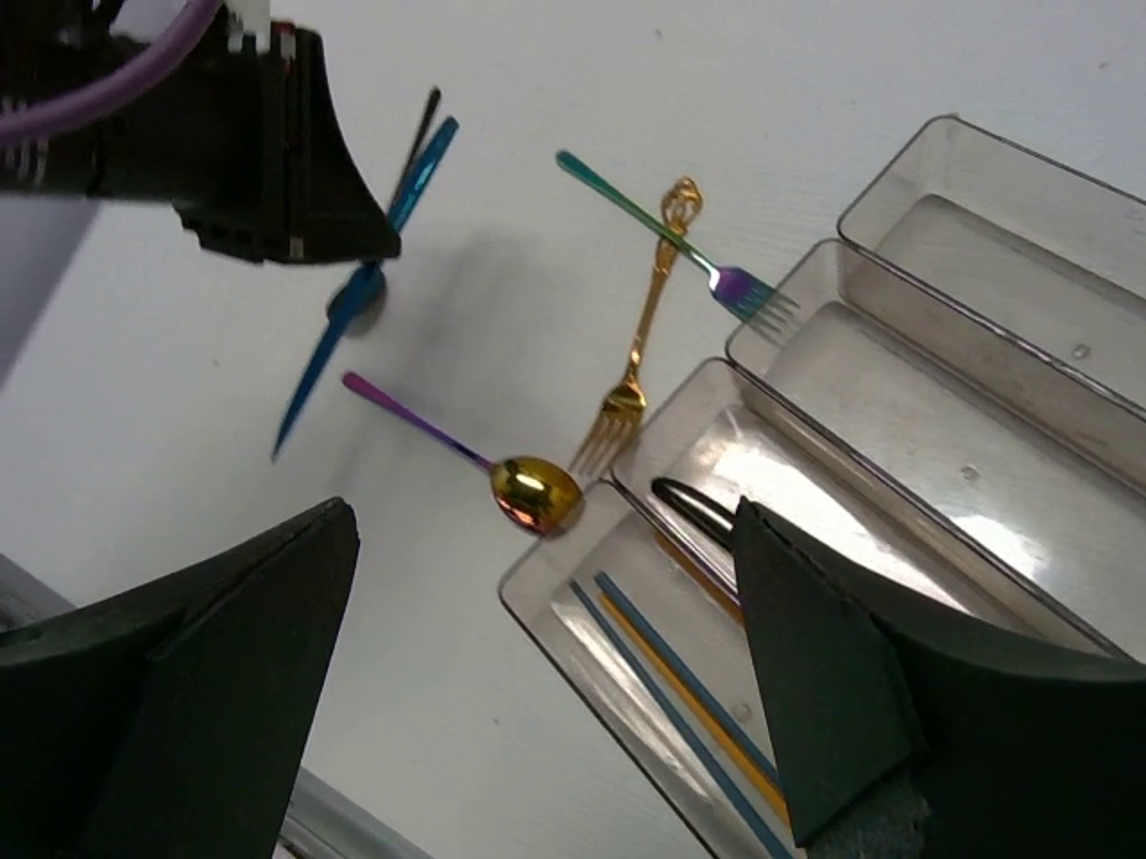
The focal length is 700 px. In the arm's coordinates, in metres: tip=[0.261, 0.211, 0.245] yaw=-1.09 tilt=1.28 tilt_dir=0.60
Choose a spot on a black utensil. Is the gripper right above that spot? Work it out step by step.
Black utensil: pixel (699, 510)
Going straight down, the gripper lands at: (732, 631)
Error right in the picture ≈ -0.011 m
Error up in the picture ≈ 0.062 m
Picture right, in the arm's axes = (cos(yaw), sin(yaw)) = (cos(-1.09), sin(-1.09)) = (0.462, -0.887)
Picture up, in the arm's axes = (-sin(yaw), cos(yaw)) = (0.887, 0.462)
Move = error right · picture right + error up · picture up = -0.011 · (0.462, -0.887) + 0.062 · (0.887, 0.462) = (0.050, 0.038) m
Target = tip + move = (0.261, 0.211) + (0.050, 0.038) = (0.311, 0.249) m
Distance to move = √(0.050² + 0.038²) = 0.063 m
Lined up (within 0.02 m)? 0.063 ≥ 0.02, so no
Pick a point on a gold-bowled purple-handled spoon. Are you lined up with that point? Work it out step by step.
Gold-bowled purple-handled spoon: pixel (534, 494)
Going straight down, the gripper lands at: (732, 631)
Error right in the picture ≈ -0.102 m
Error up in the picture ≈ 0.077 m
Picture right, in the arm's axes = (cos(yaw), sin(yaw)) = (cos(-1.09), sin(-1.09)) = (0.462, -0.887)
Picture up, in the arm's axes = (-sin(yaw), cos(yaw)) = (0.887, 0.462)
Move = error right · picture right + error up · picture up = -0.102 · (0.462, -0.887) + 0.077 · (0.887, 0.462) = (0.021, 0.126) m
Target = tip + move = (0.261, 0.211) + (0.021, 0.126) = (0.282, 0.337) m
Distance to move = √(0.021² + 0.126²) = 0.128 m
Lined up (within 0.02 m)? 0.128 ≥ 0.02, so no
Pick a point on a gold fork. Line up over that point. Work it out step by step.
Gold fork: pixel (641, 349)
Going straight down, the gripper lands at: (732, 631)
Error right in the picture ≈ -0.039 m
Error up in the picture ≈ 0.163 m
Picture right, in the arm's axes = (cos(yaw), sin(yaw)) = (cos(-1.09), sin(-1.09)) = (0.462, -0.887)
Picture up, in the arm's axes = (-sin(yaw), cos(yaw)) = (0.887, 0.462)
Move = error right · picture right + error up · picture up = -0.039 · (0.462, -0.887) + 0.163 · (0.887, 0.462) = (0.127, 0.110) m
Target = tip + move = (0.261, 0.211) + (0.127, 0.110) = (0.388, 0.321) m
Distance to move = √(0.127² + 0.110²) = 0.168 m
Lined up before the move (within 0.02 m)? 0.168 ≥ 0.02, so no
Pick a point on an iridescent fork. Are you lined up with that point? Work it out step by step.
Iridescent fork: pixel (654, 219)
Going straight down, the gripper lands at: (732, 631)
Error right in the picture ≈ -0.026 m
Error up in the picture ≈ 0.247 m
Picture right, in the arm's axes = (cos(yaw), sin(yaw)) = (cos(-1.09), sin(-1.09)) = (0.462, -0.887)
Picture up, in the arm's axes = (-sin(yaw), cos(yaw)) = (0.887, 0.462)
Move = error right · picture right + error up · picture up = -0.026 · (0.462, -0.887) + 0.247 · (0.887, 0.462) = (0.207, 0.137) m
Target = tip + move = (0.261, 0.211) + (0.207, 0.137) = (0.468, 0.348) m
Distance to move = √(0.207² + 0.137²) = 0.248 m
Lined up (within 0.02 m)? 0.248 ≥ 0.02, so no
